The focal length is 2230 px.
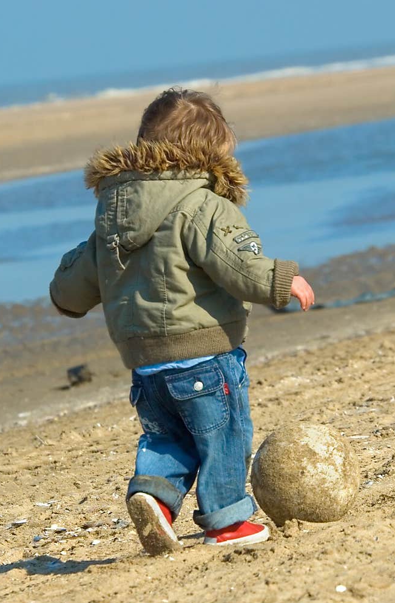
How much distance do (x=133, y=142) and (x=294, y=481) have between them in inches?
65.8

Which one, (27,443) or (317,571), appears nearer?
(317,571)

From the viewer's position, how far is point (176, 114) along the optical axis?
30.5ft

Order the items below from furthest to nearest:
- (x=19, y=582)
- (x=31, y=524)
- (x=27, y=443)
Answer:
(x=27, y=443), (x=31, y=524), (x=19, y=582)

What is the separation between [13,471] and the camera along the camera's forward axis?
1418cm

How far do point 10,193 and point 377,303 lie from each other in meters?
26.4

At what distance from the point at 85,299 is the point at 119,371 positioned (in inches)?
430

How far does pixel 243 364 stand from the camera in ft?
30.9

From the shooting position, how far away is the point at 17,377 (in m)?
21.4

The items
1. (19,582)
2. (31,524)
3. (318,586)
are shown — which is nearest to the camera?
(318,586)

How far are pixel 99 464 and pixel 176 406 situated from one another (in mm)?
4631

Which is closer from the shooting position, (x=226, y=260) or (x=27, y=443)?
(x=226, y=260)

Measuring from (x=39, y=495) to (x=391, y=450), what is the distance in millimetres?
2120

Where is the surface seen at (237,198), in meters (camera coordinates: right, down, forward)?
(0.17, -0.43, 9.40)

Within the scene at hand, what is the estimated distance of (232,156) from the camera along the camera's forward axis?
9.53m

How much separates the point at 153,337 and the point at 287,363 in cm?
977

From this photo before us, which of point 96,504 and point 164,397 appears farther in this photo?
point 96,504

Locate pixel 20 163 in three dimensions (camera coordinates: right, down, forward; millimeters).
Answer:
(-4930, -3841, 62086)

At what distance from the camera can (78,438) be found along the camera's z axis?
602 inches

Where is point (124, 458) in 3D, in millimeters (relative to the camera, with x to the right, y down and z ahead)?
(-457, 980, 13898)

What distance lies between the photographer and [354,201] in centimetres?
3787

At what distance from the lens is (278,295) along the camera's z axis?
343 inches

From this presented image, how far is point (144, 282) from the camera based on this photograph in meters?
9.05
